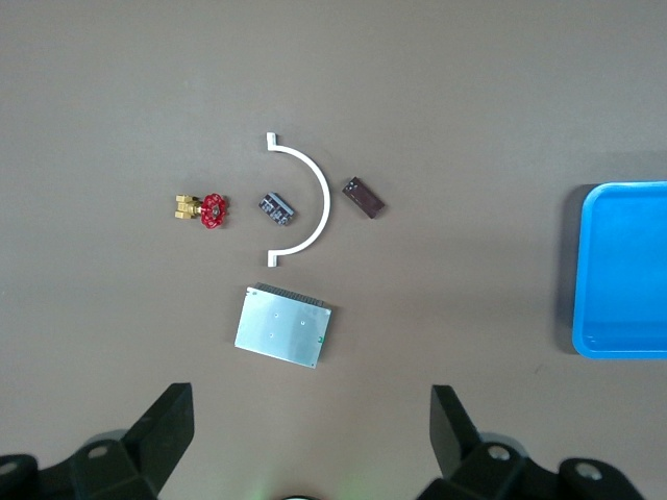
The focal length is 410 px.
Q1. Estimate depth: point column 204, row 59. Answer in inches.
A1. roughly 23.2 inches

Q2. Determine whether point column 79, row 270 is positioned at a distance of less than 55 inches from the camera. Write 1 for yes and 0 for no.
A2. 1

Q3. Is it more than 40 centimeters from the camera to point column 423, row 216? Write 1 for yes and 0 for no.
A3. 1

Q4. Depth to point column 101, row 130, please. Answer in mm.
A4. roughly 614 millimeters

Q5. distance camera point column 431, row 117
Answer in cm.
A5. roughly 58.8 centimeters

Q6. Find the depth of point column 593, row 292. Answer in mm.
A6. roughly 614 millimeters

